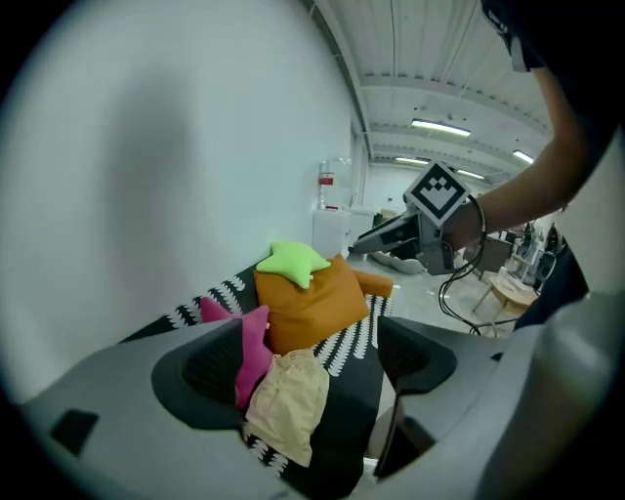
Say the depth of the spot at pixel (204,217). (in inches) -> 19 in
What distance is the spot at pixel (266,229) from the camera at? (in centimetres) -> 82 cm
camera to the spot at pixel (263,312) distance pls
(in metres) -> 0.57 m
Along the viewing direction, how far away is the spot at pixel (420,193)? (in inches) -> 6 in
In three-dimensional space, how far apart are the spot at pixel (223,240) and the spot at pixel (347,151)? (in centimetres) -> 276 cm
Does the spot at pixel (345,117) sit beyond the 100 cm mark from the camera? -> yep
